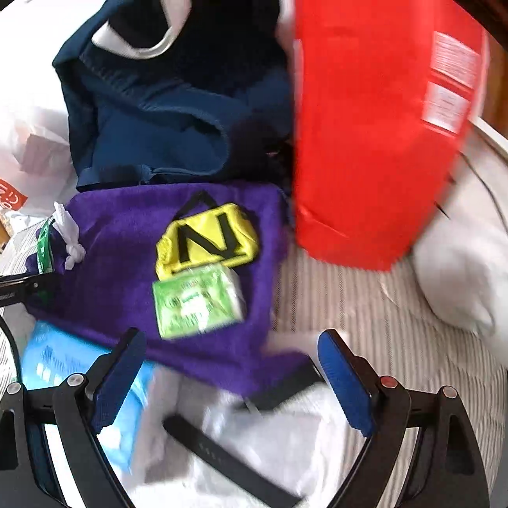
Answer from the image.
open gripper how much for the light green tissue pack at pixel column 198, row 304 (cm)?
Around 7.9 centimetres across.
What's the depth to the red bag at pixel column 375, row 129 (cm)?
Close to 11.2 centimetres.
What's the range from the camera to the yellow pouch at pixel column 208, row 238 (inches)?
Approximately 9.9 inches.
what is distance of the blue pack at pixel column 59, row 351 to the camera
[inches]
The depth is 6.1 inches.
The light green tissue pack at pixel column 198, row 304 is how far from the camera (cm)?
The camera is 20.2 centimetres from the light green tissue pack at pixel column 198, row 304.
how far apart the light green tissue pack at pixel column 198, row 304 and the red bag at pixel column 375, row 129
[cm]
My estimate is 18.9 centimetres.
